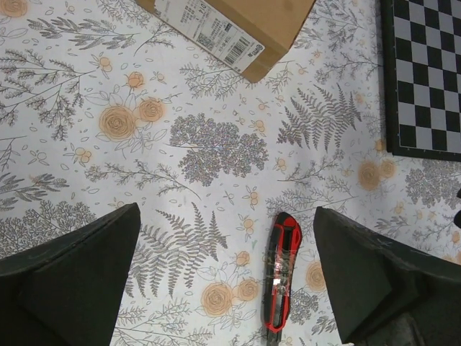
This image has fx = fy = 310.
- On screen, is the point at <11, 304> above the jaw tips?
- No.
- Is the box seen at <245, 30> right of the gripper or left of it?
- Right, I think.
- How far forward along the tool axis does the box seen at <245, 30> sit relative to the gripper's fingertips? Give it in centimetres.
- 24 cm forward.
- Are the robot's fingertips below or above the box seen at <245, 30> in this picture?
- The robot's fingertips appear below the box seen at <245, 30> in the picture.
